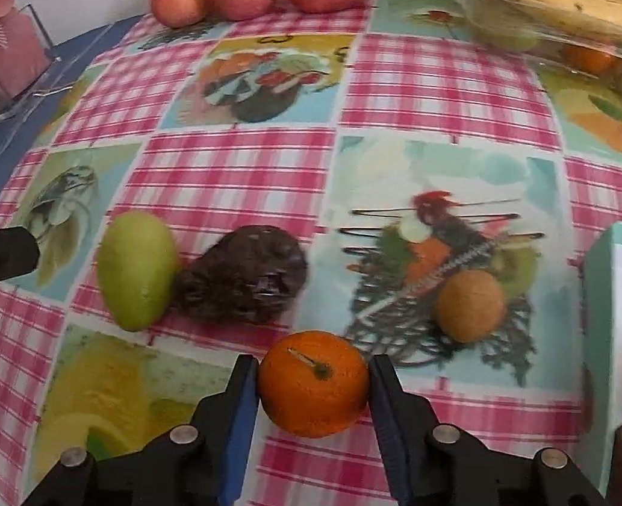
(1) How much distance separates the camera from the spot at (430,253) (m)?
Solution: Approximately 0.152 m
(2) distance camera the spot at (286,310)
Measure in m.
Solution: Approximately 0.150 m
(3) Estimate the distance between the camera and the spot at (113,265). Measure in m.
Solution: Approximately 0.135 m
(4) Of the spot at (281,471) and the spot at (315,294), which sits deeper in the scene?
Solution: The spot at (315,294)
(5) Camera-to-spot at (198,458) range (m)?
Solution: Approximately 0.071 m
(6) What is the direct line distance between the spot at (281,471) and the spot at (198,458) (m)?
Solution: Approximately 0.059 m
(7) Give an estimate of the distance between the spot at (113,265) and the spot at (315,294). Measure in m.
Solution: Approximately 0.085 m
